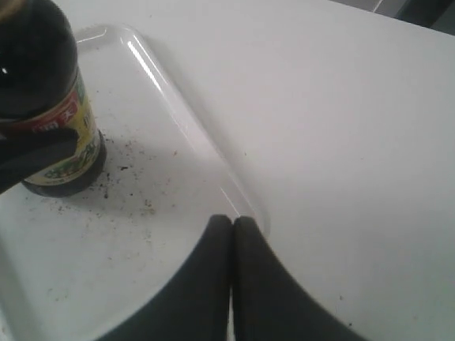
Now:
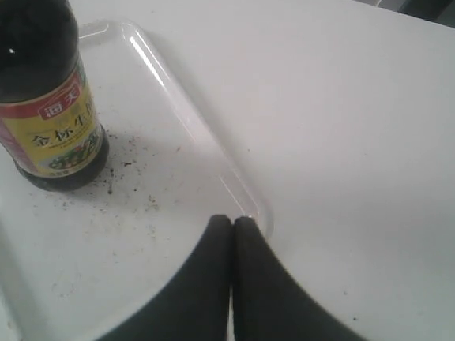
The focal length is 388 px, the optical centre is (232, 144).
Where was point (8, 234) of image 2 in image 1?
[3, 238]
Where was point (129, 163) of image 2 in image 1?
[126, 167]
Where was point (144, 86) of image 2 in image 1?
[142, 90]
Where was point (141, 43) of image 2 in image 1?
[138, 47]
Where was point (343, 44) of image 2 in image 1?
[340, 50]
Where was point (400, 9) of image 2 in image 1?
[396, 15]
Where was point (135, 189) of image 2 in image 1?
[131, 194]
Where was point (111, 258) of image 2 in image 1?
[107, 263]
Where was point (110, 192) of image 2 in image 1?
[106, 197]
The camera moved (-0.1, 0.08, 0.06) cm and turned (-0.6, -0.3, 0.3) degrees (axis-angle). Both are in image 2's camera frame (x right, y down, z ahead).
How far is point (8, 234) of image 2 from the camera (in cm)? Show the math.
In image 1: (3, 238)
Lens distortion: small
With the camera's turn undone = (3, 238) rotated by (0.6, 0.3, -0.3) degrees = (7, 235)
Parallax in x = 7 − 8 = -1 px, too small to triangulate
Estimated depth ≈ 28.5 cm
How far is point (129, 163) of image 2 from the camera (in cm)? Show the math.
In image 1: (126, 167)
Lens distortion: small
With the camera's turn undone = (126, 167) rotated by (0.6, 0.3, -0.3) degrees = (128, 163)
Parallax in x = 128 − 129 = -1 px, too small to triangulate
Estimated depth ≈ 32.4 cm
